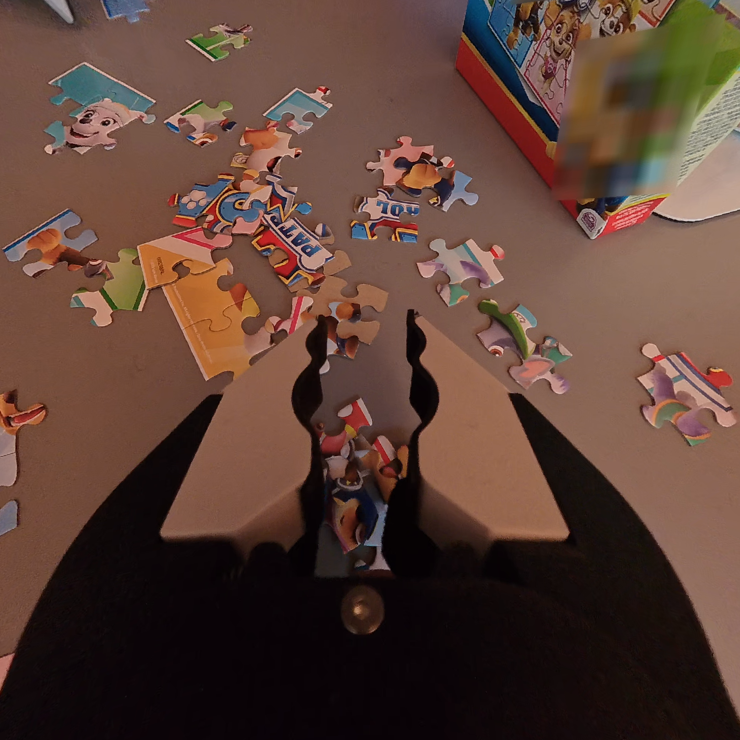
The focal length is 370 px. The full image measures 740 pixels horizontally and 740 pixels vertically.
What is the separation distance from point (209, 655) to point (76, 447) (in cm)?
17.3

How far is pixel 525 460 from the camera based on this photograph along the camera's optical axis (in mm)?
77

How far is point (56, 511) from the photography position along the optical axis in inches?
6.43

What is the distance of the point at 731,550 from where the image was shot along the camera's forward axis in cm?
16.4

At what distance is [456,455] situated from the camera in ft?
0.26

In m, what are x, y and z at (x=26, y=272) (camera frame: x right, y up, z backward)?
(-0.194, 0.056, -0.204)

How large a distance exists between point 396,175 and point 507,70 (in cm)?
9.5

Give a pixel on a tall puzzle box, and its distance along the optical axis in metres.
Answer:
(522,72), 0.216 metres

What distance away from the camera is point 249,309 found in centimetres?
20.0

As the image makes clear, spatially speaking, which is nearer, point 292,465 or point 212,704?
point 212,704

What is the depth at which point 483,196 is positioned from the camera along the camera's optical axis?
232mm

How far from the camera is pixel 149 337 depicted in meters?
0.19

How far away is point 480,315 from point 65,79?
0.35 m

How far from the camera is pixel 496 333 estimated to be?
0.20 meters

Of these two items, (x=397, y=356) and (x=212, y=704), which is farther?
(x=397, y=356)

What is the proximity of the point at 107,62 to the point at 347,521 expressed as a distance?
1.218 ft

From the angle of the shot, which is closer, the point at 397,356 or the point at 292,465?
the point at 292,465

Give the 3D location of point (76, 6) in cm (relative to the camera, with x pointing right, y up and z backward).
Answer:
(-24.6, 30.6, -29.4)
